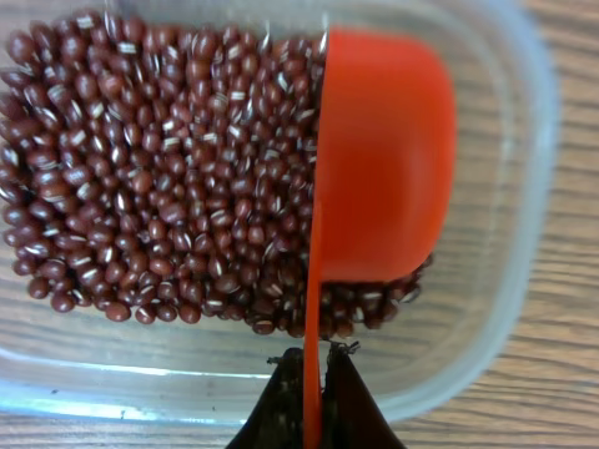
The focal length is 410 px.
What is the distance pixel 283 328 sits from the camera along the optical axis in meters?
0.131

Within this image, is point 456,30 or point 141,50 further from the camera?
point 456,30

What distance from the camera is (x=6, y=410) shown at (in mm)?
181

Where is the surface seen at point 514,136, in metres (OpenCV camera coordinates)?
(0.091, -0.037, 0.165)

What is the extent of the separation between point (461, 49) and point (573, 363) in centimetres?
15.9

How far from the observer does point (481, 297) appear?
7.08 inches

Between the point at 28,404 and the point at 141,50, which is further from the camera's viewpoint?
the point at 28,404

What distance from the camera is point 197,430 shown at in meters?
0.188

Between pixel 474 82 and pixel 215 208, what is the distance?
115 millimetres

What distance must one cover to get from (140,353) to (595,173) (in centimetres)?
21.4

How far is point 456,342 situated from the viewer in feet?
0.604

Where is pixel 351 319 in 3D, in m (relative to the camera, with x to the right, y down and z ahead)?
(0.018, 0.033, 0.138)

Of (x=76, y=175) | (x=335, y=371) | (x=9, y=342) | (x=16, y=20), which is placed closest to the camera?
(x=335, y=371)

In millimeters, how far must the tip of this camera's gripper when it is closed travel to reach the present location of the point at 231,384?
103

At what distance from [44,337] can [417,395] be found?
0.546 feet

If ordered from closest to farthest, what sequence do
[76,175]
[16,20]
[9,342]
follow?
[76,175], [16,20], [9,342]

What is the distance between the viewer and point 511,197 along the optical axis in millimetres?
170

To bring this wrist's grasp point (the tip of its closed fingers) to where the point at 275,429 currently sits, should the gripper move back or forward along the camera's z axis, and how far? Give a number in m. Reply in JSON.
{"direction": "back", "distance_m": 0.036}

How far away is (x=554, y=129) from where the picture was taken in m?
0.165

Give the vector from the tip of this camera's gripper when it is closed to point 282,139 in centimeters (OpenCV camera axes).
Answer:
(-1.1, -6.2, 3.9)

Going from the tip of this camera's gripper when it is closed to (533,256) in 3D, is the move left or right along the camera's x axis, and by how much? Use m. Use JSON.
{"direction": "right", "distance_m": 0.100}

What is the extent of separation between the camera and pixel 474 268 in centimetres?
17.7

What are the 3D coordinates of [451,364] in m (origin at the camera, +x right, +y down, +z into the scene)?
(0.072, 0.066, 0.186)

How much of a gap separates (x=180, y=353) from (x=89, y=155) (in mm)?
93

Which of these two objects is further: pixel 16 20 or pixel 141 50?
pixel 16 20

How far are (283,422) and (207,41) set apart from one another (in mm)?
111

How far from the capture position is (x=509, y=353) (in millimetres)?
187
